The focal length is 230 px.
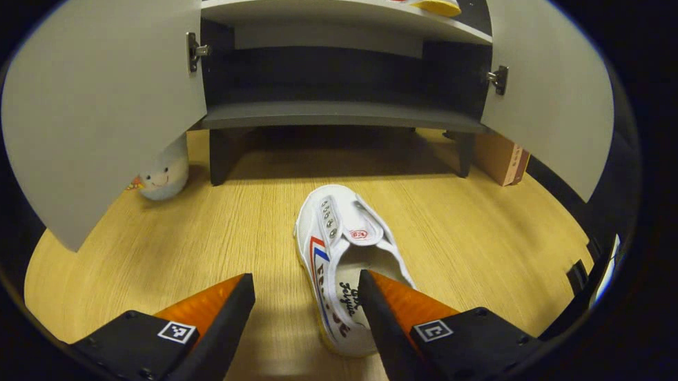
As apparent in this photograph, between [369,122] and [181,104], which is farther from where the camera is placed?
[369,122]

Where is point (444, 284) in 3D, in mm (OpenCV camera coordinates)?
(125, 122, 213)

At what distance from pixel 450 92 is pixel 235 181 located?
509 mm

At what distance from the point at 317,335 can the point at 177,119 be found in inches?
11.10

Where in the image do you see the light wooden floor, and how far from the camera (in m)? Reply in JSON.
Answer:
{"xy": [196, 232], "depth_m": 0.236}

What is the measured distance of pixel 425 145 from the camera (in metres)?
0.502

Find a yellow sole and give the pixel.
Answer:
[441,8]

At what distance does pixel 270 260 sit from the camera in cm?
22.5

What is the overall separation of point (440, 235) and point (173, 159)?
38.9cm

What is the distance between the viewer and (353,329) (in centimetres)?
12.5

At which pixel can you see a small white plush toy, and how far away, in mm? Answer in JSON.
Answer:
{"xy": [162, 172], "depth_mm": 234}

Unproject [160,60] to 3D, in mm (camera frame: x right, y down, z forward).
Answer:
(-155, -134, 115)

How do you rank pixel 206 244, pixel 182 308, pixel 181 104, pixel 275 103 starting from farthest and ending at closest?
pixel 275 103 → pixel 206 244 → pixel 181 104 → pixel 182 308

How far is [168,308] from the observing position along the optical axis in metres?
0.076

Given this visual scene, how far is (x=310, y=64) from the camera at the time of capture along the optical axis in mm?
467

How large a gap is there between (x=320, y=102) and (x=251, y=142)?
20.6 centimetres

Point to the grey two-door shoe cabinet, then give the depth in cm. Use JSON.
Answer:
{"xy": [341, 112], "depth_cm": 27.7}

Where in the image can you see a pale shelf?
(306, 3)

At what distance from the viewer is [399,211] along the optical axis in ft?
1.010

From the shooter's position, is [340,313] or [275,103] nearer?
[340,313]

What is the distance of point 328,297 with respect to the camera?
0.143m

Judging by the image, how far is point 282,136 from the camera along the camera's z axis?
0.473 metres
